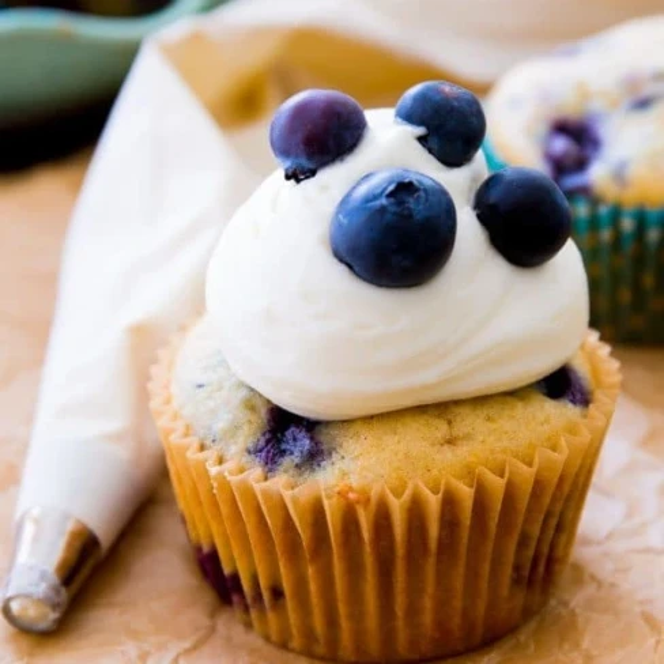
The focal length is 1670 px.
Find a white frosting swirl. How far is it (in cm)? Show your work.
Pixel: (373, 324)
Edge pixels: (207, 278), (585, 321)
Apparent size = sqrt((585 - 207)^2 + (321 - 278)^2) = 380 px
True size: about 5.5 cm
Distance = focal length * true size / apparent size = 1670 * 5.5 / 380 = 24.2 cm
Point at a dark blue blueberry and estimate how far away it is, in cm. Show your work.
Pixel: (395, 229)
Edge pixels: (332, 245), (455, 211)
Apparent size = sqrt((455 - 332)^2 + (245 - 211)^2) = 128 px
True size: about 1.8 cm
Distance = focal length * true size / apparent size = 1670 * 1.8 / 128 = 23.5 cm
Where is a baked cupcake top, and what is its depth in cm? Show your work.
Pixel: (372, 436)
Edge pixels: (184, 419), (576, 432)
Apparent size = sqrt((576 - 184)^2 + (432 - 419)^2) = 392 px
True size: about 5.8 cm
Distance = focal length * true size / apparent size = 1670 * 5.8 / 392 = 24.7 cm
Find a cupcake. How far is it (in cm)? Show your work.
Pixel: (387, 388)
Edge pixels: (366, 657), (415, 86)
Apparent size = sqrt((415 - 366)^2 + (657 - 86)^2) = 573 px
True size: about 8.5 cm
Distance = focal length * true size / apparent size = 1670 * 8.5 / 573 = 24.8 cm
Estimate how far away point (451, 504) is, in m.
0.242
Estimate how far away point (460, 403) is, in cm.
24.8
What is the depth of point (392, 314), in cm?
23.8
